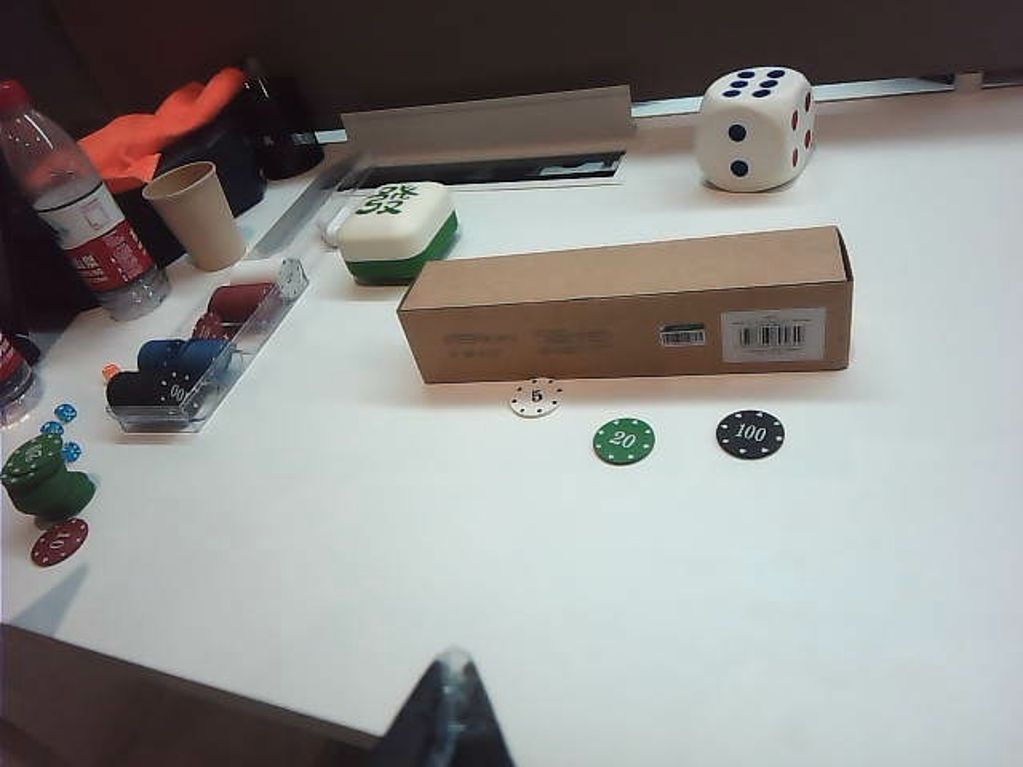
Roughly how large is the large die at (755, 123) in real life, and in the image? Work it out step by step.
True span ≈ 10.8 cm
Edge pixels: (755, 67), (755, 190)
Apparent span = 190 − 67 = 123 px
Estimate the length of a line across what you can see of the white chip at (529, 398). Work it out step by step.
True span ≈ 3.5 cm
Edge pixels: (510, 398), (560, 398)
Apparent span = 560 − 510 = 50 px
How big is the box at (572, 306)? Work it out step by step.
True span ≈ 29.0 cm
Edge pixels: (398, 313), (850, 297)
Apparent span = √((850 − 398)² + (313 − 297)²) = 452 px
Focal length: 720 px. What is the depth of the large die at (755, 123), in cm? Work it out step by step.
Distance from the camera = focal length × true span ÷ apparent span = 720 × 10.8 ÷ 123 = 63.2 cm
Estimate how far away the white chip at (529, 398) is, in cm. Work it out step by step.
Distance from the camera = focal length × true span ÷ apparent span = 720 × 3.5 ÷ 50 = 50.4 cm
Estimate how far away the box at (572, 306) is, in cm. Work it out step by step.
Distance from the camera = focal length × true span ÷ apparent span = 720 × 29.0 ÷ 452 = 46.2 cm
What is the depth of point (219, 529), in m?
0.480
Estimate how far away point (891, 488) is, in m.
0.389
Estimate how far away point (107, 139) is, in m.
0.836
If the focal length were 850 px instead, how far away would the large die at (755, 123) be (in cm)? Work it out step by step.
Distance from the camera = focal length × true span ÷ apparent span = 850 × 10.8 ÷ 123 = 74.6 cm
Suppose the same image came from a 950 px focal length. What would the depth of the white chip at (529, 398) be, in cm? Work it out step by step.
Distance from the camera = focal length × true span ÷ apparent span = 950 × 3.5 ÷ 50 = 66.5 cm
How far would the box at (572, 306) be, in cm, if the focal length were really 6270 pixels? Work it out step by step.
Distance from the camera = focal length × true span ÷ apparent span = 6270 × 29.0 ÷ 452 = 402.3 cm
